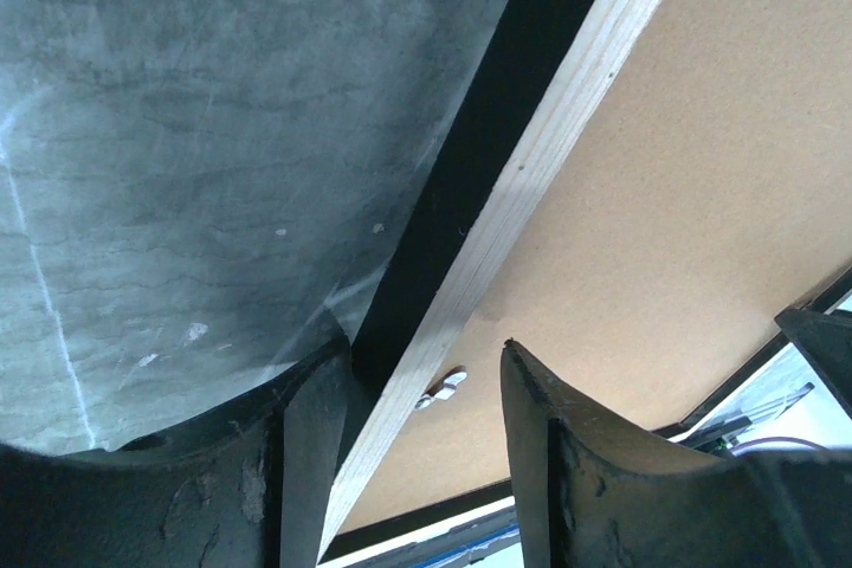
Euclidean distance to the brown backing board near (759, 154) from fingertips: 5 inches.
